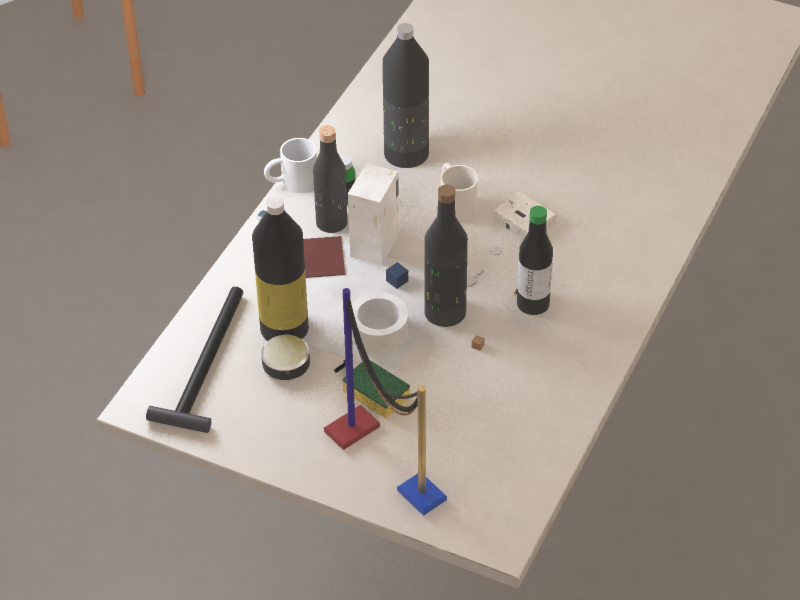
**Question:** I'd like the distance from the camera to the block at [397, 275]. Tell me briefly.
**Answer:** It's about 3.62m away.

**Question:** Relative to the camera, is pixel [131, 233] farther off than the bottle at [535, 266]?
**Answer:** yes

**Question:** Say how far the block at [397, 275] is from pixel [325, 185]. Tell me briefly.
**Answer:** Roughly 0.22m.

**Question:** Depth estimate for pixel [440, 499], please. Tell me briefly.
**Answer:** Estimated at 3.29m.

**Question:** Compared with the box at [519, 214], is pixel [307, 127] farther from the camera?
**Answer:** yes

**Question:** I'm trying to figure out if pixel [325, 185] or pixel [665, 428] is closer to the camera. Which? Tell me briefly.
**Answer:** Pixel [325, 185] sits closer.

